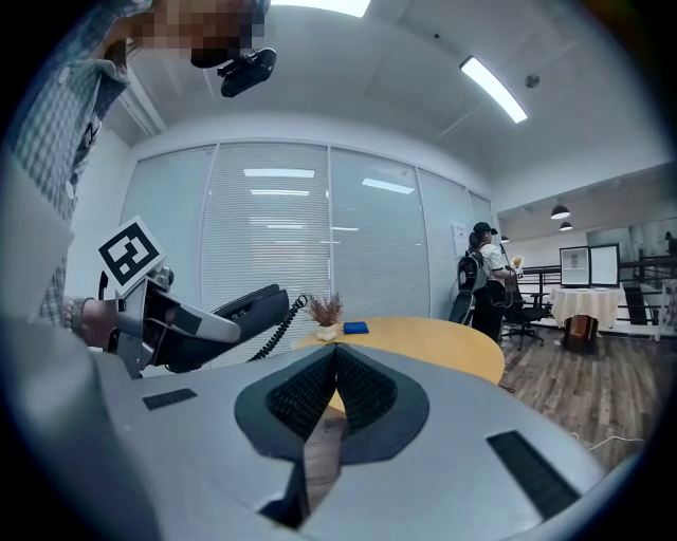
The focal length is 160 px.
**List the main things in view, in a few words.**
Gripper jaws, two people, black-and-white marker, coiled cord, dried plant, blue item, backpack, ceiling lights

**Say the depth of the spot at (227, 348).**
0.16 meters

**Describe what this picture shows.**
A gripper's fisheye camera looks across an office-like room, with one person close by on the left holding another device and another person standing further back near a glass wall.

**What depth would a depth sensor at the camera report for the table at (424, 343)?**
0.65 meters

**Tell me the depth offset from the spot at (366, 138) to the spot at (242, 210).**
-0.36 meters

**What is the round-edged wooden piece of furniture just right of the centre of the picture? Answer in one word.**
Table

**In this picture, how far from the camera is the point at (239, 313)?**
0.19 meters

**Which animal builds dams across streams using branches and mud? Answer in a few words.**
The beaver

